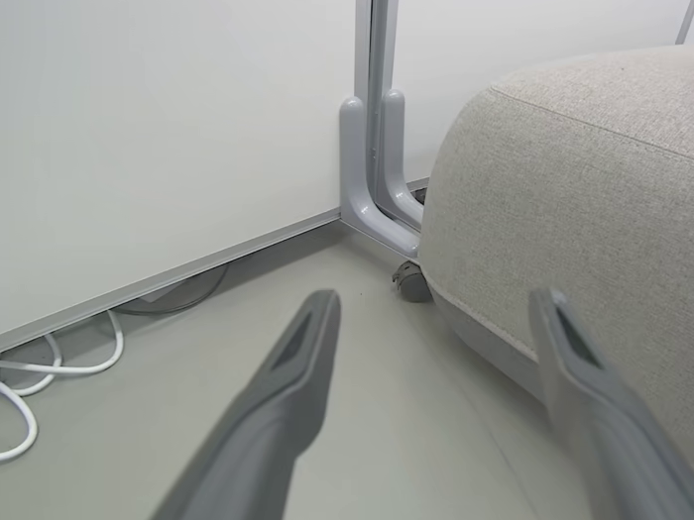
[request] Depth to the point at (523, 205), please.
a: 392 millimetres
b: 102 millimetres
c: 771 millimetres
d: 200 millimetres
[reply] a
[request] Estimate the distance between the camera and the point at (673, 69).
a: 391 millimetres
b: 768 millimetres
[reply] a
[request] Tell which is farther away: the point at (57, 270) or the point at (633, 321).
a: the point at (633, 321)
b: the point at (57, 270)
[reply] b
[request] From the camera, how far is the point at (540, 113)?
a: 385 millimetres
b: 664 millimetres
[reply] a
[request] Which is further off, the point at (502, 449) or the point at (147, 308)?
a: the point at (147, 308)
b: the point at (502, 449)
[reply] a
